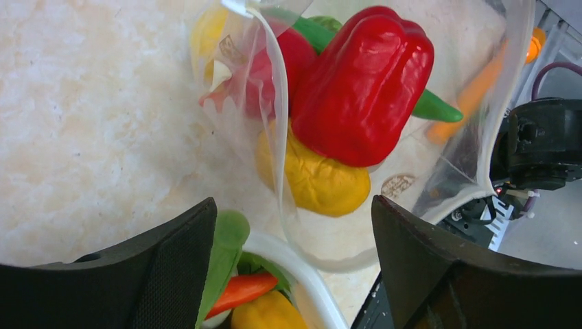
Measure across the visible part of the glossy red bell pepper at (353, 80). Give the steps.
Physical size ≈ 6.3 cm
Endpoints: (315, 61), (411, 110)
Size in pixels = sqrt((411 - 315)^2 + (110 - 61)^2) = 108 px
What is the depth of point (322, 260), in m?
0.349
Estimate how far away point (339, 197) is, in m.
0.197
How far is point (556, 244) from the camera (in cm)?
42.2
